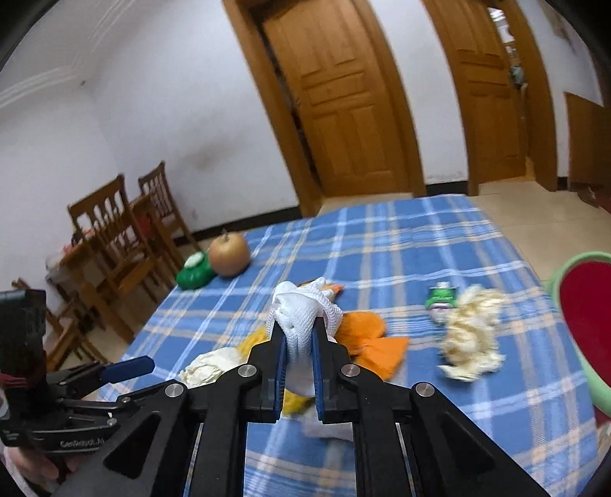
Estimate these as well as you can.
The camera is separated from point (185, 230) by 184.5 cm.
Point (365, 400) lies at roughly 5.9 cm from the camera.
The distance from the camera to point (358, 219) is 38.4 cm.
